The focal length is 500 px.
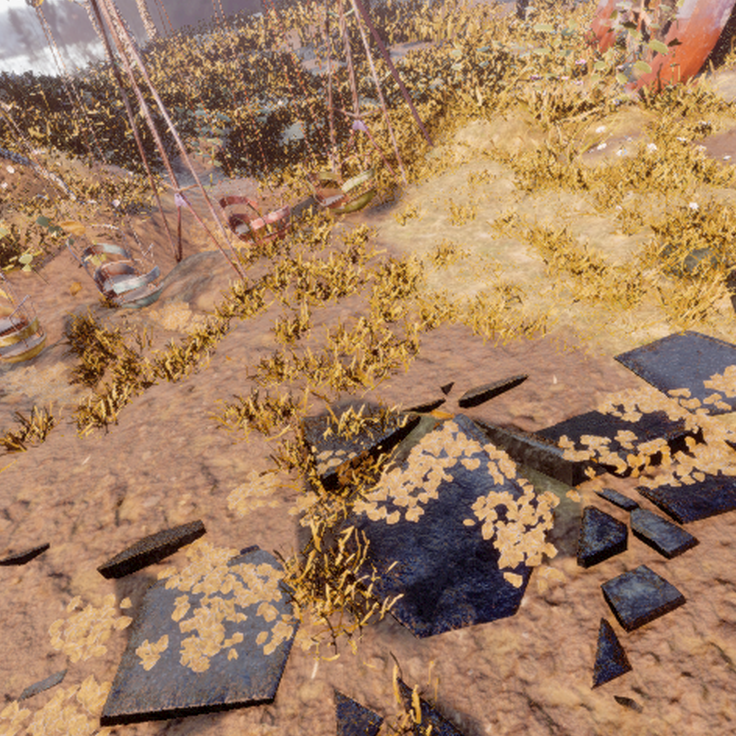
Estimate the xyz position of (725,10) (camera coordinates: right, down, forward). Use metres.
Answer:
(11.70, -11.60, 16.61)

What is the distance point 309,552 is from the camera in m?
5.56

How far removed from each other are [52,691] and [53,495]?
9.68ft

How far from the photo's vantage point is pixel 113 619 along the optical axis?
535cm

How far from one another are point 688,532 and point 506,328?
4.37 metres

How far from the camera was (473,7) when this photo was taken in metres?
37.6

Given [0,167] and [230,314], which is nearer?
[230,314]

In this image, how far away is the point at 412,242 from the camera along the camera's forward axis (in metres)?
11.9

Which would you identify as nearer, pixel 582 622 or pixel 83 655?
pixel 582 622

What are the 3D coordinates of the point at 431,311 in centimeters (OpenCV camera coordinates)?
(112, -96, 869)

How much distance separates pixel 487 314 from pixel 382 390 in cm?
262

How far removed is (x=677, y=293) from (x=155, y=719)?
9.00 m

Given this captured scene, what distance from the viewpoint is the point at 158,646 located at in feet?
15.9

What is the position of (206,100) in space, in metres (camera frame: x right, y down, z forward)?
(-7.97, -13.25, 26.44)

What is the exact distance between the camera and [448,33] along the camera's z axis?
3283 centimetres

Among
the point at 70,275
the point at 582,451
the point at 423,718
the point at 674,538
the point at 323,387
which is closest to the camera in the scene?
the point at 423,718

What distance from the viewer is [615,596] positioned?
446 cm

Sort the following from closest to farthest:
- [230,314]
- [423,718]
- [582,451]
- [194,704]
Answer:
[423,718] → [194,704] → [582,451] → [230,314]

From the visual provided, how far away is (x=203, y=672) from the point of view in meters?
4.59

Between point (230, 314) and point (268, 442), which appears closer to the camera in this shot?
point (268, 442)

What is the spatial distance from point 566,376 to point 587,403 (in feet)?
2.06

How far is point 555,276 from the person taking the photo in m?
9.39

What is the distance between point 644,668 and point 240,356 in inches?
295
